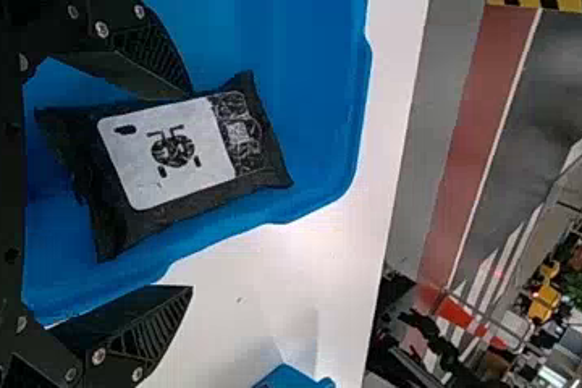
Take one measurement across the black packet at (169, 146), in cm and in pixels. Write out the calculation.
Real span ≈ 13.4 cm
Opposite edges: (74, 185), (262, 108)
Span in pixels = sqrt((262 - 74)^2 + (185 - 108)^2) = 203 px
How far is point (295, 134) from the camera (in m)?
0.30
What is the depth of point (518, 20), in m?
2.44
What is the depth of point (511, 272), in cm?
656.4
